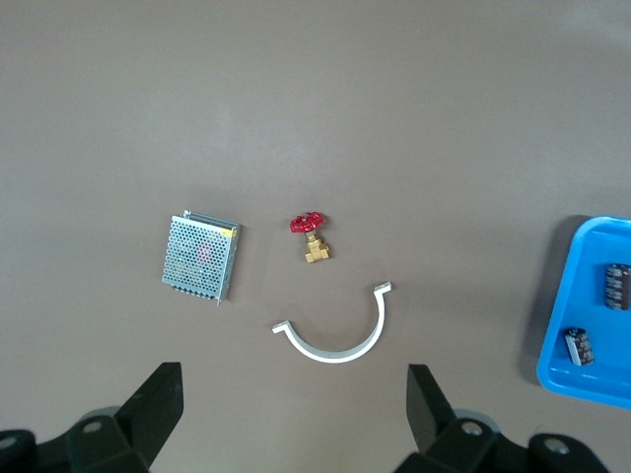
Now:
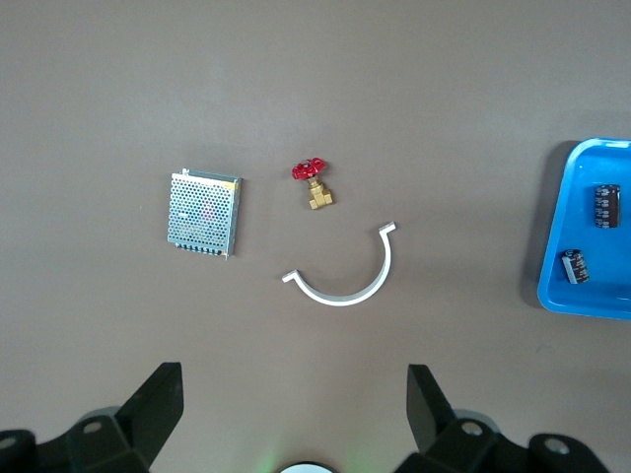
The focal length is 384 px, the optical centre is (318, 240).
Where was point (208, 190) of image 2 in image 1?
[206, 235]
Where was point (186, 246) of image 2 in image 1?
[181, 288]
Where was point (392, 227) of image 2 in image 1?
[388, 287]
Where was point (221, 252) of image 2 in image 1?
[214, 297]
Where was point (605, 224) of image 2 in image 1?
[617, 305]
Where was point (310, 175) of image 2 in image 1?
[307, 230]
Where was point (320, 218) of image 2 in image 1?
[316, 271]
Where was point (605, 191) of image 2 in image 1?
[618, 272]
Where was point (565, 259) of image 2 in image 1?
[568, 338]
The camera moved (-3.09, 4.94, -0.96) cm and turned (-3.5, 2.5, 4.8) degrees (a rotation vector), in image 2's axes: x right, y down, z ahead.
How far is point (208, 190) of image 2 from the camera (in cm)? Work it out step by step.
Same point in image 1: (206, 235)
Lens distortion: small
Without the rotation = (206, 235) rotated by (3.5, -2.5, -4.8) degrees = (186, 222)
Disparity in y = 222 − 190 = 32 px
Pixels from centre = 222 − 240 = -18 px
Depth = (focal length × move down − pixels from centre × move ahead) ÷ disparity = (384 × 4.94 − (-18) × (-0.96)) ÷ 32 = (1896.96 − 17.28) ÷ 32 = 1879.68 ÷ 32 = 58.7 cm
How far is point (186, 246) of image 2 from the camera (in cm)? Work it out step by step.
Same point in image 1: (181, 288)
Lens distortion: small
Without the rotation = (181, 288) rotated by (3.5, -2.5, -4.8) degrees = (166, 277)
Disparity in y = 277 − 246 = 31 px
Pixels from centre = 277 − 240 = 37 px
Depth = (focal length × move down − pixels from centre × move ahead) ÷ disparity = (384 × 4.94 − 37 × (-0.96)) ÷ 31 = (1896.96 − (-35.52)) ÷ 31 = 1932.48 ÷ 31 = 62.3 cm
